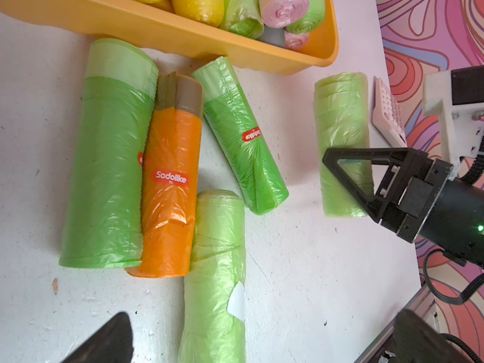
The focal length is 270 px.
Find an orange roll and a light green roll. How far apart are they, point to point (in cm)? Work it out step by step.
Orange roll: at (173, 143), depth ≈ 20.1 cm
Light green roll: at (212, 343), depth ≈ 19.7 cm
Gap across the image ≈ 14.3 cm
Depth gap = 20.1 − 19.7 = 0.4 cm
Straight-line distance = √(gap across the image² + depth gap²) = √(14.3² + 0.4²) = 14.3 cm
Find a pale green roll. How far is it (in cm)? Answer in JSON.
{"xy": [312, 18], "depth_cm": 28.9}
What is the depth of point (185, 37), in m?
0.201
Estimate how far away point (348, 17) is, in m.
0.527
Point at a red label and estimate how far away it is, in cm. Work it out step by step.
Position in the image: (170, 177)
Edges: (152, 175), (189, 180)
Size in the image = √((189 − 152)² + (180 − 175)²) = 37 px
Actual size ≈ 2.7 cm
Distance = focal length × actual size / size in the image = 270 × 2.7 / 37 = 19.7 cm
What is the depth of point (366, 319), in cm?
43.1
